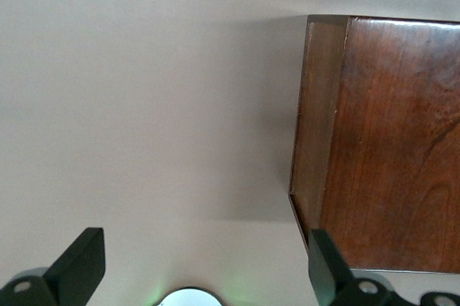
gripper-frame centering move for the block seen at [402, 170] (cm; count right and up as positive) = [23.3, -3.2]
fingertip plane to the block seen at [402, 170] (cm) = 28.0
